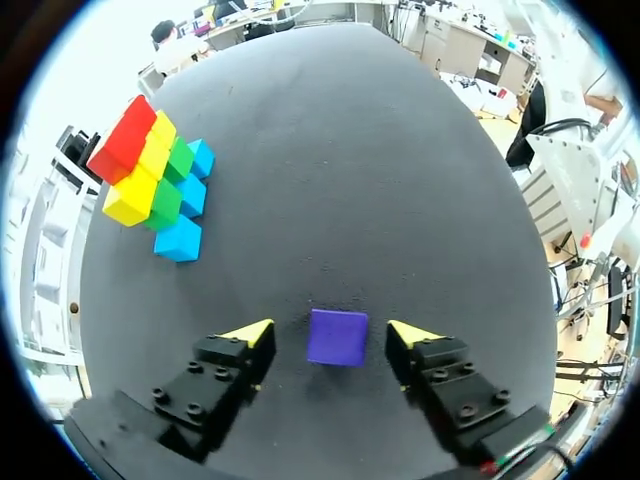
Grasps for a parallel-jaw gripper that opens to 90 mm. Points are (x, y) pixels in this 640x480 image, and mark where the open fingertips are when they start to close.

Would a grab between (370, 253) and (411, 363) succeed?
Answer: No

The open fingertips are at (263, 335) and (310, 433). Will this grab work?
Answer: No

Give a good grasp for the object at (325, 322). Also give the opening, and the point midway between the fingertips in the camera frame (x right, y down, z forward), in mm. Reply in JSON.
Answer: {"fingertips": [[297, 329], [380, 337]], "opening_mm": 53, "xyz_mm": [6, 57, 125]}

